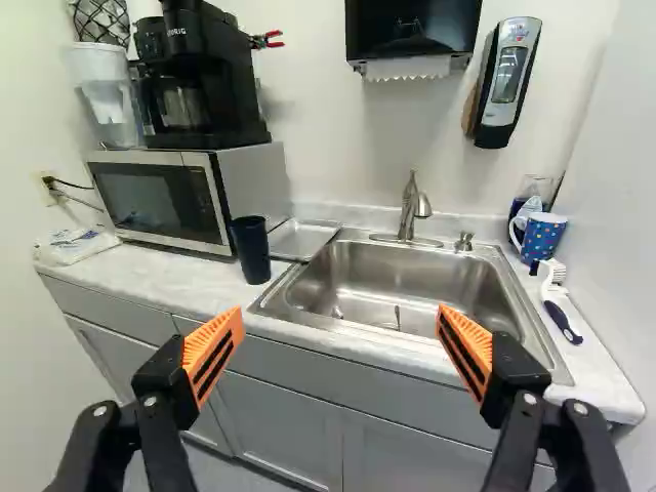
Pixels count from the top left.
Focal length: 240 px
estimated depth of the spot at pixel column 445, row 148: 31.6 inches.
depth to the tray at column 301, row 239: 34.8 inches.
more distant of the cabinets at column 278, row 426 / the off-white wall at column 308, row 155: The off-white wall.
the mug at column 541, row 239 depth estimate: 26.3 inches.
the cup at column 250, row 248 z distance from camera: 23.8 inches.
